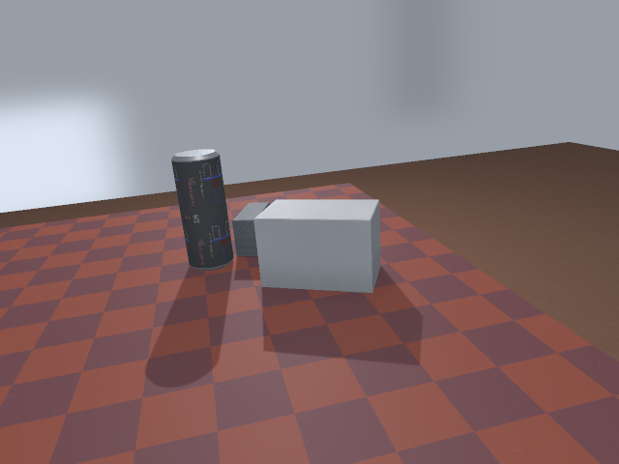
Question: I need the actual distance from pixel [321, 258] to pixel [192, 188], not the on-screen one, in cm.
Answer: 16 centimeters.

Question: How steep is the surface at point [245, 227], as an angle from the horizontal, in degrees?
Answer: 90°.

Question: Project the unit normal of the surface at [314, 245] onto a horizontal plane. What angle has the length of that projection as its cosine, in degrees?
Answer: 0°.

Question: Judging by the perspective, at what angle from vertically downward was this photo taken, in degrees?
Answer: 70°.

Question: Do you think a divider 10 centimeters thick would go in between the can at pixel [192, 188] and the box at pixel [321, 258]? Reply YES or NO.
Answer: NO.

